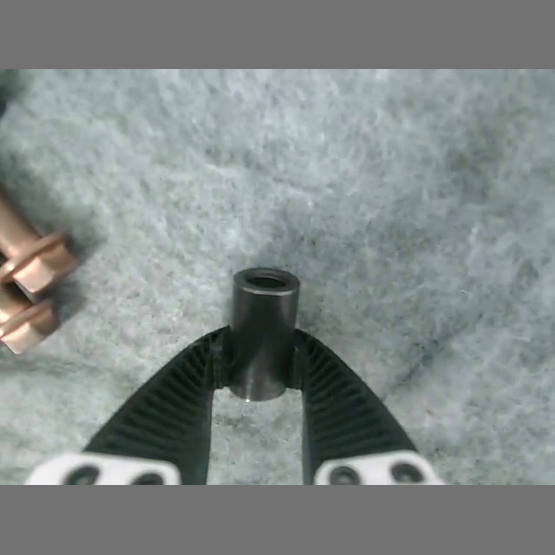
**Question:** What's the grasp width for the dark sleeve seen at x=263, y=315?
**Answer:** 1.7 cm.

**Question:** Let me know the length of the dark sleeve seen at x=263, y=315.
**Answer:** 3.7 cm.

